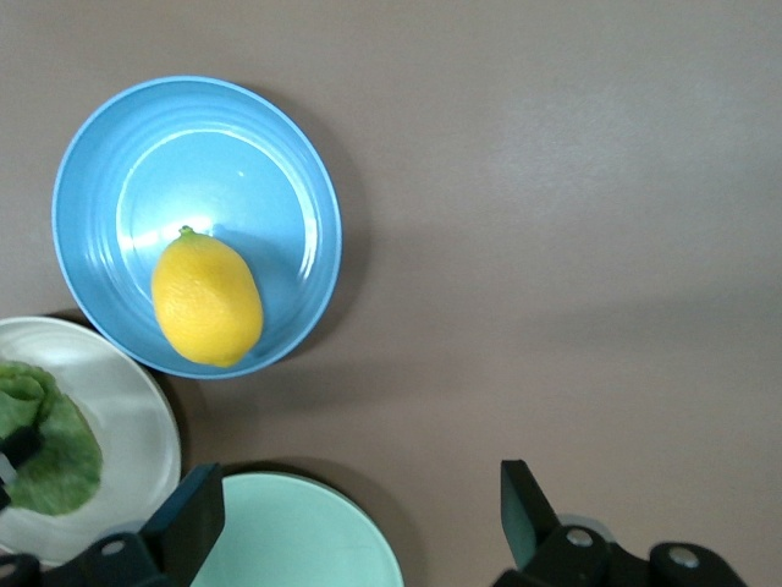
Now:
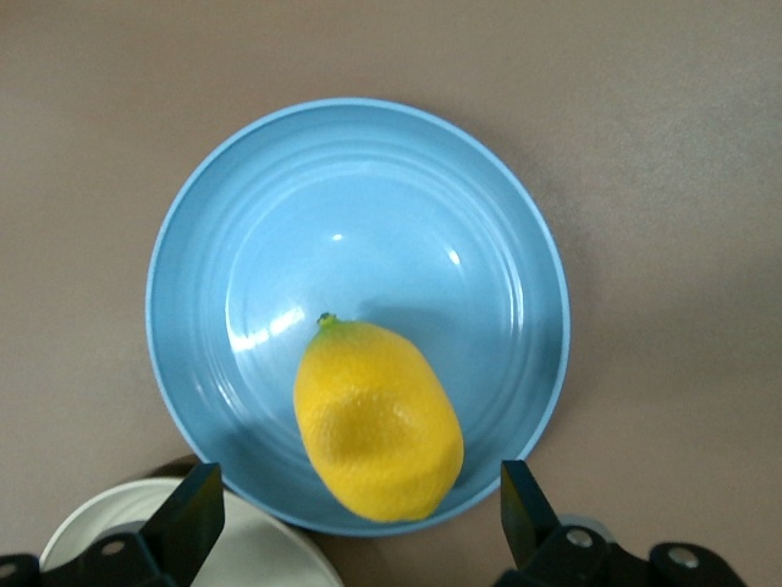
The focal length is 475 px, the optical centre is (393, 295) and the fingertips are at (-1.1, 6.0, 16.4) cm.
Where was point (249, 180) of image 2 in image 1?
[148, 118]
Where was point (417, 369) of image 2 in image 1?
[233, 271]
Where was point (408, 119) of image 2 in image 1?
[262, 105]
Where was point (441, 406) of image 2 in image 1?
[248, 296]
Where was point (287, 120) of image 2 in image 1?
[178, 84]
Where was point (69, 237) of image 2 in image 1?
out of view
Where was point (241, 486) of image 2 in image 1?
[109, 332]
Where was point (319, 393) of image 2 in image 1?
[167, 275]
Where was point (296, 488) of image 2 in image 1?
[149, 341]
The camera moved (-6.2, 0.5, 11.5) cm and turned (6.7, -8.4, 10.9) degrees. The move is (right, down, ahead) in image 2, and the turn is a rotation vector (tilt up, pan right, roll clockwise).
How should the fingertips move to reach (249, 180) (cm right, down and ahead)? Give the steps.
Match in image 1: (148, 118)
Lens distortion: small
With the camera's turn undone = (148, 118) rotated by (-6.7, 8.4, -10.9) degrees = (215, 226)
Disparity in y = 226 − 180 = 46 px
Pixels from centre = 226 − 295 = -69 px
Depth = (focal length × move down − pixels from centre × move ahead) / disparity = (475 × 0.5 − (-69) × 11.5) / 46 = (237.5 − (-793.5)) / 46 = 1031 / 46 = 22.4 cm
Right of the camera = (x − centre x) × depth / focal length = (249 − 393) × 22.4 / 475 = -6.8 cm
Down from the camera = (y − centre y) × depth / focal length = (180 − 295) × 22.4 / 475 = -5.4 cm
From the fingertips = (right, down, depth) − fingertips = (-6.8, -5.4, 22.4) − (-1.1, 6.0, 16.4) = (-5.7, -11.4, 6.0) cm
Is that point where the fingertips would close? no
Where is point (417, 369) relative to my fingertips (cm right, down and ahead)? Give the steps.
Match in image 1: (233, 271)
Lens distortion: small
With the camera's turn undone = (233, 271) rotated by (-6.7, 8.4, -10.9) degrees = (310, 349)
Disparity in x = 310 − 417 = -107 px
Pixels from centre = 310 − 393 = -83 px
Depth = (focal length × move right − pixels from centre × move ahead) / disparity = (475 × (-6.2) − (-83) × 11.5) / (-107) = (-2945 − (-954.5)) / (-107) = -1990.5 / (-107) = 18.6 cm
Right of the camera = (x − centre x) × depth / focal length = (417 − 393) × 18.6 / 475 = 0.9 cm
Down from the camera = (y − centre y) × depth / focal length = (369 − 295) × 18.6 / 475 = 2.9 cm
From the fingertips = (right, down, depth) − fingertips = (0.9, 2.9, 18.6) − (-1.1, 6.0, 16.4) = (2.0, -3.1, 2.2) cm
Is that point where the fingertips would close? no
